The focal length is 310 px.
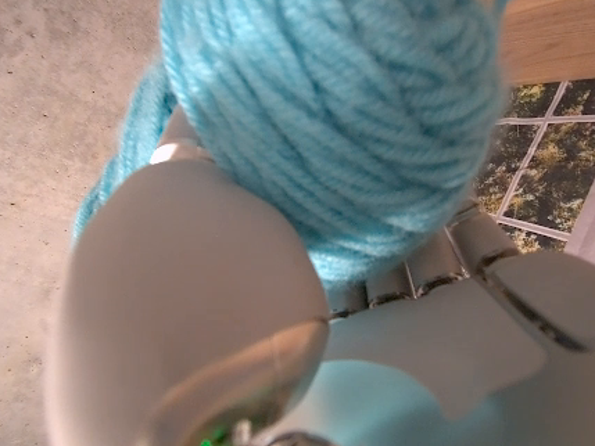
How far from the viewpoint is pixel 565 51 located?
1.577ft

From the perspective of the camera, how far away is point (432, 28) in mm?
65

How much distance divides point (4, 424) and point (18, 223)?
457 mm

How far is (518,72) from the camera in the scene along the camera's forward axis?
22.59 inches

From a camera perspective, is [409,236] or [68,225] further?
[68,225]

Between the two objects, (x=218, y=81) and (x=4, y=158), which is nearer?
(x=218, y=81)

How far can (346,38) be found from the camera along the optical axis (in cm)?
6.3

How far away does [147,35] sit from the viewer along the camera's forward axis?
75.5 centimetres

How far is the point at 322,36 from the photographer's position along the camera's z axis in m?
0.06

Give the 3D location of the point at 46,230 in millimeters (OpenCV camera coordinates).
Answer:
(-555, 16, 765)

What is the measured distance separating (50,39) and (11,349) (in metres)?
0.64

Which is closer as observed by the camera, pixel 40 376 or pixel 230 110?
pixel 230 110

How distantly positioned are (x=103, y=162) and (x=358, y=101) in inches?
33.57

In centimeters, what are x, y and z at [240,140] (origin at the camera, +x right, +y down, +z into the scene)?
(-1.2, -1.7, 7.2)

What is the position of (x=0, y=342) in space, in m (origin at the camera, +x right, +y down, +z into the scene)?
(-0.659, 0.249, 0.782)

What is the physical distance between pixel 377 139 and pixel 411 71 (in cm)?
1.5

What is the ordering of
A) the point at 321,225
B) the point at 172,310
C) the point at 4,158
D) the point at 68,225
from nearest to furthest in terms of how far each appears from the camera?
the point at 172,310
the point at 321,225
the point at 4,158
the point at 68,225

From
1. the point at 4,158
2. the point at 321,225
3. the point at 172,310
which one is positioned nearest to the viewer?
the point at 172,310

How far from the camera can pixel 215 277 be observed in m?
0.06

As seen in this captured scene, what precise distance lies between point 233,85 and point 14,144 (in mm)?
859

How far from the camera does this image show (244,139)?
2.82 inches

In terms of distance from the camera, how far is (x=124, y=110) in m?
0.77

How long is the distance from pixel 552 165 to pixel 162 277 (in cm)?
64.6
